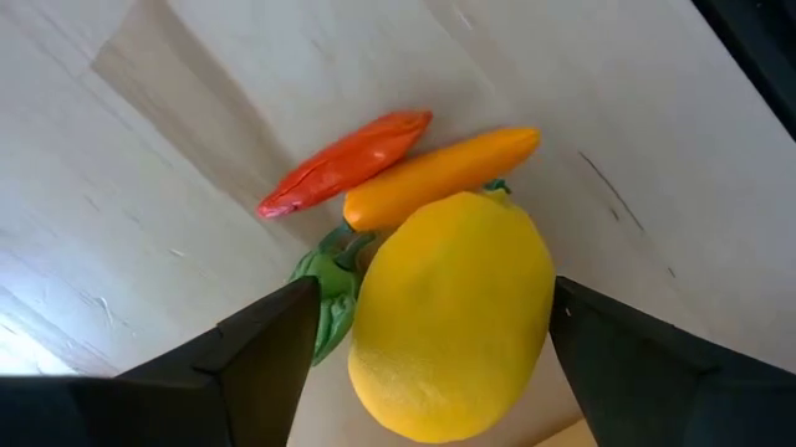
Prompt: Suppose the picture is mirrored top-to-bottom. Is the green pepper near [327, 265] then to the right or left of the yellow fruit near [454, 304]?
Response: left

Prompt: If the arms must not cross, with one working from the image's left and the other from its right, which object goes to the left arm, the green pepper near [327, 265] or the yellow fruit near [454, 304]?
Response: the green pepper

